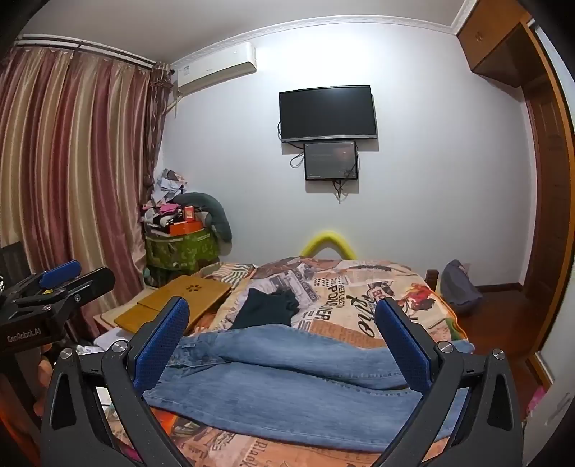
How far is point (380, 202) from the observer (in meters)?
1.579

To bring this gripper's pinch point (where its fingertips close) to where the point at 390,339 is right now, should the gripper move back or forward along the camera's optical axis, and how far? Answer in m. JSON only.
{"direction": "back", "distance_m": 0.037}

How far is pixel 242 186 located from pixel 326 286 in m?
1.300

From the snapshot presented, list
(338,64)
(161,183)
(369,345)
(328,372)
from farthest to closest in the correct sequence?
(161,183) > (338,64) > (369,345) > (328,372)

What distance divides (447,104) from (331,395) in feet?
6.792

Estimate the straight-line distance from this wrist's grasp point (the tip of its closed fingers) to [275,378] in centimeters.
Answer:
32.5

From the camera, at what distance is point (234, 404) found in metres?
0.278

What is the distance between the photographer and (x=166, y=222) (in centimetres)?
165.4

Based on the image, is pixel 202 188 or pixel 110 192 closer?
pixel 110 192

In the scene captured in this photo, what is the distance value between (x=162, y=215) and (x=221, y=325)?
136.0 cm

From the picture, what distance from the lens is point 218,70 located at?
5.080 feet

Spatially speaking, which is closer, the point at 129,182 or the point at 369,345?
the point at 369,345

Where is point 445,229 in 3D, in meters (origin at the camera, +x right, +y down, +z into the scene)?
(1.340, -0.078, 1.449)

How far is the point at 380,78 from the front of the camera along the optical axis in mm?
1313

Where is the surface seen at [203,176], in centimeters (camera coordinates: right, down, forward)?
(-72.8, -59.2, 197.1)

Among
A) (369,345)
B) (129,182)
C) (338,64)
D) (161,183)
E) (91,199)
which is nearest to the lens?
(369,345)

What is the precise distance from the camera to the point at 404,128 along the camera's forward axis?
1.375 metres

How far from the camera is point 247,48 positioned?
1.424 metres

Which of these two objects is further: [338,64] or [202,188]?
[202,188]

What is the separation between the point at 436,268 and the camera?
5.058ft

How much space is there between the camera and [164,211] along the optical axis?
1.700 meters

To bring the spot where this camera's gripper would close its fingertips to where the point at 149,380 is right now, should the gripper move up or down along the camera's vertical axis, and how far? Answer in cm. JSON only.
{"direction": "down", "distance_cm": 2.0}

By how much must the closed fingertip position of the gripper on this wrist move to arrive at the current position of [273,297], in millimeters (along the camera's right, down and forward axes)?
(-28, 185, 687)

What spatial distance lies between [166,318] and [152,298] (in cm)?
99.5

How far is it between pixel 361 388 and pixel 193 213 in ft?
5.694

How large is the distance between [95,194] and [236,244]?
134.9 cm

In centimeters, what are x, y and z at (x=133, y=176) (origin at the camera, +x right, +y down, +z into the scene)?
(-136.6, -58.0, 168.7)
